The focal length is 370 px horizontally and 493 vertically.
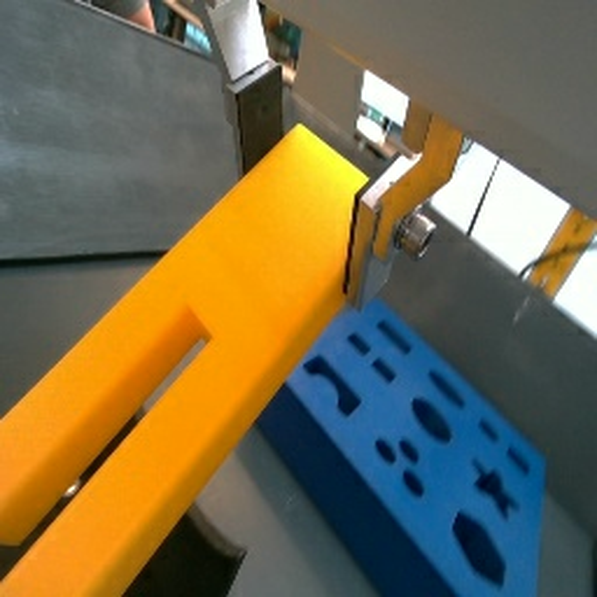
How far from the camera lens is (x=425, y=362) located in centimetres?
41.9

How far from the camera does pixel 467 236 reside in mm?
501

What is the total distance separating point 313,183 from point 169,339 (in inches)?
2.59

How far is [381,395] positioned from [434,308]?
228 mm

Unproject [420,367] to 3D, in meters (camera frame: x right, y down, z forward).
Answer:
(0.145, 0.058, 0.407)

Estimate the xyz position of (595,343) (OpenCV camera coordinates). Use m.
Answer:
(0.359, 0.040, 0.426)

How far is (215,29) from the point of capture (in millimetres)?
119

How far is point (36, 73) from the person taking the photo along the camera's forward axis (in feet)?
1.126

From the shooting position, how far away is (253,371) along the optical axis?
0.357 feet

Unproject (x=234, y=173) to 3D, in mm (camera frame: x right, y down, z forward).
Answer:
(-82, -134, 521)

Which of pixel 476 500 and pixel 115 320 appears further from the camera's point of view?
pixel 476 500

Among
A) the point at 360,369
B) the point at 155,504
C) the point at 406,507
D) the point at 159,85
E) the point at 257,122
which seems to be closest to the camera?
the point at 155,504

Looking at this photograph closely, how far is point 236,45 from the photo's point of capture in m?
0.125

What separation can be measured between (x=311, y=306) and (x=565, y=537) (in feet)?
1.499

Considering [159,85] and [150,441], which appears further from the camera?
[159,85]

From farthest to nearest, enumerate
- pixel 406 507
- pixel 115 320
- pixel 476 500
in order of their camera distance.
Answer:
pixel 476 500
pixel 406 507
pixel 115 320

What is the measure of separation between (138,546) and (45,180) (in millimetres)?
333

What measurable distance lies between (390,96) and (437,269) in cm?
188.0

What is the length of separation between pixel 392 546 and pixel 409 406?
11.4 cm

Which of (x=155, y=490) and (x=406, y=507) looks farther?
(x=406, y=507)

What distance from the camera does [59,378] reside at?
0.110m

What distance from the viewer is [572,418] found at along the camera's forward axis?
1.421ft

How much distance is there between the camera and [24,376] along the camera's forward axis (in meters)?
0.255
